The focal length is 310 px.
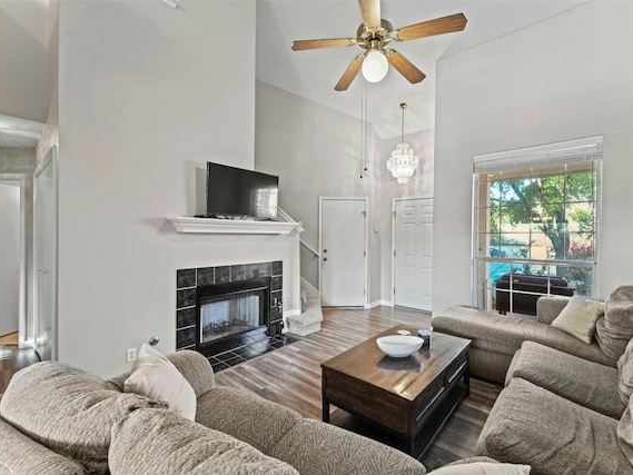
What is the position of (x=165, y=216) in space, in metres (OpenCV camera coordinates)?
(-1.41, -0.20, 2.93)

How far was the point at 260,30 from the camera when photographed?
4104 millimetres

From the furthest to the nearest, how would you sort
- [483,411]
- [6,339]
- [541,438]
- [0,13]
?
1. [6,339]
2. [0,13]
3. [483,411]
4. [541,438]

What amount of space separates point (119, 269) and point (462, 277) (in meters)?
3.66

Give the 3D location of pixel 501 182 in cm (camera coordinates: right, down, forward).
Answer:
(218, -64, 355)

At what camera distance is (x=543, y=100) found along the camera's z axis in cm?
320

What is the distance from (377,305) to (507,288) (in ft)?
8.34

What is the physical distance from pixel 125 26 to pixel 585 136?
4.39 m

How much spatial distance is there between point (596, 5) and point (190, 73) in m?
4.02

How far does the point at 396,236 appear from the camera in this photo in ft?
18.8

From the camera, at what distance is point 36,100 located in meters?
3.00

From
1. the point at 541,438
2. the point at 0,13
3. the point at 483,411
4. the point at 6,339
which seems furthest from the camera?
the point at 6,339

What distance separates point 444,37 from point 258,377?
4406 millimetres

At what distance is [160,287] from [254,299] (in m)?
1.24

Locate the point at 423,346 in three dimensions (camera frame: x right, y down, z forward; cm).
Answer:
(80, 82, 227)

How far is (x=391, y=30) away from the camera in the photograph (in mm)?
2221

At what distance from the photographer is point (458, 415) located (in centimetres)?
219

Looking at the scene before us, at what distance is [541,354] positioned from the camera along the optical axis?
208 cm

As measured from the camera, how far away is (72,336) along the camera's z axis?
2.45 m

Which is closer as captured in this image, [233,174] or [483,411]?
[483,411]

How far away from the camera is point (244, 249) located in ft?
11.8

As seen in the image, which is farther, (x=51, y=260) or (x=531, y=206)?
(x=531, y=206)

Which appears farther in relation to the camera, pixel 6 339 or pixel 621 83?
pixel 6 339
